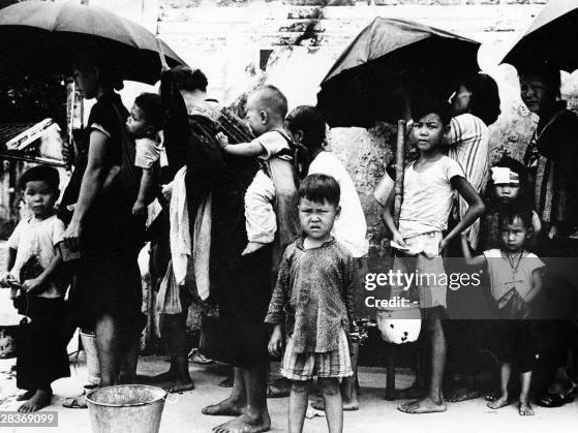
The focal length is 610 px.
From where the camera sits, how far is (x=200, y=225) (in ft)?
11.5

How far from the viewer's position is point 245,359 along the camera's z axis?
3331 millimetres

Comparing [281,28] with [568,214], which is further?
[281,28]

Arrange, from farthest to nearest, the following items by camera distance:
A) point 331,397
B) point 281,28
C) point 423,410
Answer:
point 281,28 → point 423,410 → point 331,397

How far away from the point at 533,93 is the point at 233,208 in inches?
85.4

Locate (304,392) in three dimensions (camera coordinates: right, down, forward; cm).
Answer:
(8, 87, 300)

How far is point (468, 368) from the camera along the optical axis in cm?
432

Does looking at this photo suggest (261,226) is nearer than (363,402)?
Yes

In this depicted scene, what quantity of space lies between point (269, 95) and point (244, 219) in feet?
2.41

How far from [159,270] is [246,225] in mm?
1161

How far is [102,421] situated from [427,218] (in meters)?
2.24

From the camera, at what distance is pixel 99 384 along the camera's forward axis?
3.70 metres

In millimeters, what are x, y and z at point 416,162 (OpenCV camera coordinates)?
(846, -357, 4046)

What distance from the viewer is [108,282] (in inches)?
145

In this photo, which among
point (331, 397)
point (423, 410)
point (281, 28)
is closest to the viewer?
point (331, 397)

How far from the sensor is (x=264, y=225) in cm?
335

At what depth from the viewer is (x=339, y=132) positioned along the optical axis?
15.9 feet

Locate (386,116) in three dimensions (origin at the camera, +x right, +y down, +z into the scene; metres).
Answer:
(0.69, -0.72, 4.34)

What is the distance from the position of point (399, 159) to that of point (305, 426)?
1743mm

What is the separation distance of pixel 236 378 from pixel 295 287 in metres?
0.94

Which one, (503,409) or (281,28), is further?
(281,28)

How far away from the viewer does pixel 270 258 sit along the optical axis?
11.3ft

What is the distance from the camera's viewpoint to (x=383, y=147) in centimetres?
479
